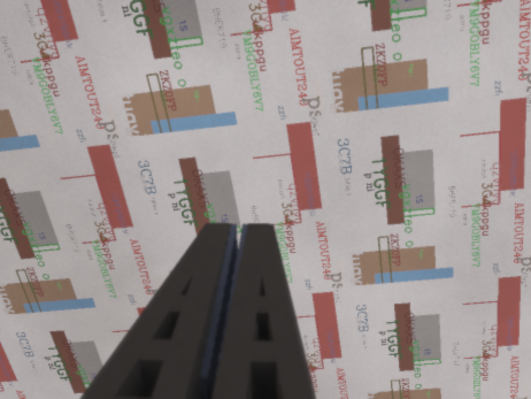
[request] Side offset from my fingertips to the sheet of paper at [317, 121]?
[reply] Right by 14 mm
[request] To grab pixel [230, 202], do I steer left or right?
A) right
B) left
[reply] B) left
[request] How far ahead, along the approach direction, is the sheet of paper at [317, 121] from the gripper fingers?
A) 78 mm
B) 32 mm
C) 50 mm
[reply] A) 78 mm
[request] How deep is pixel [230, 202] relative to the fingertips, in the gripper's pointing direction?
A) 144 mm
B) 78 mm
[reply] B) 78 mm
